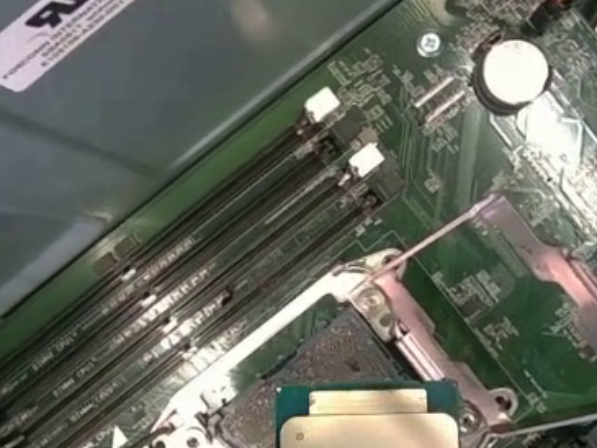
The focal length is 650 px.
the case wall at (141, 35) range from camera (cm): 12
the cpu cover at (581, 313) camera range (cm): 20
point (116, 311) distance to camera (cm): 20
